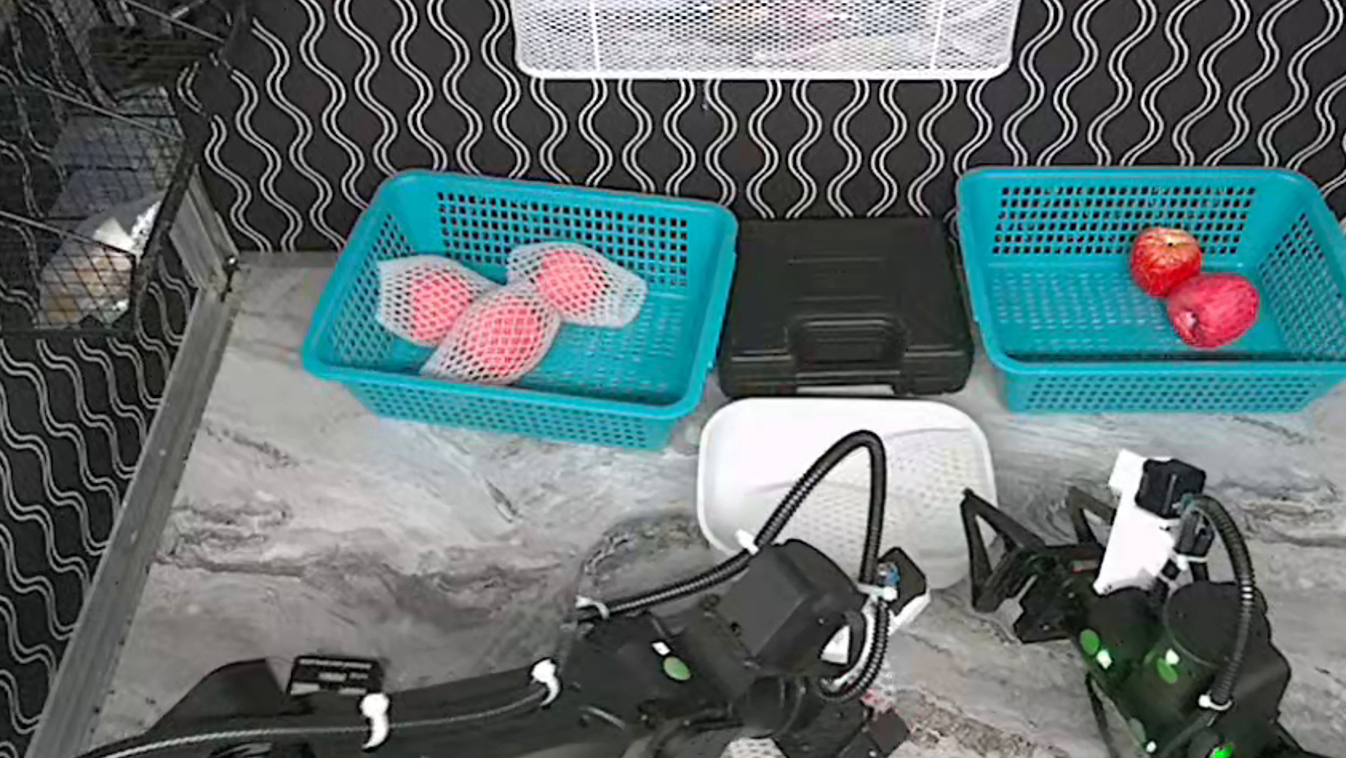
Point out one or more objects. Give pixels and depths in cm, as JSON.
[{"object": "netted apple", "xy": [421, 293], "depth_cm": 109.9}, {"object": "black plastic tool case", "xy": [819, 307], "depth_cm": 111.4}]
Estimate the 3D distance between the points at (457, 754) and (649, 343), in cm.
68.4
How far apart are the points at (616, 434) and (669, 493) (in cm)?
7.0
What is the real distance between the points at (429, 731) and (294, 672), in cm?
48.0
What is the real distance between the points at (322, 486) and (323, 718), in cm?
61.8
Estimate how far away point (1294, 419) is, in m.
1.10
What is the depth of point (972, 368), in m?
1.10
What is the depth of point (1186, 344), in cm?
115.4
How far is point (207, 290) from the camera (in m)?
1.26
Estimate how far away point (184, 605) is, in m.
0.99
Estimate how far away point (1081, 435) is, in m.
1.08
